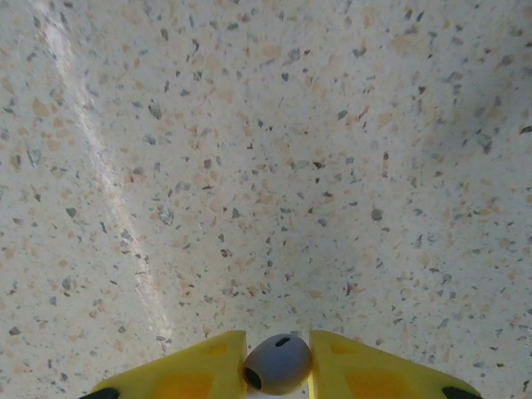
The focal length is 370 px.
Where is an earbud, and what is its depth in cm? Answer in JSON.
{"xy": [278, 366], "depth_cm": 8.1}
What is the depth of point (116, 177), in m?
0.107
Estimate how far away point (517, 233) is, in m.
0.110
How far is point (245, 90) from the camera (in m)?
0.102
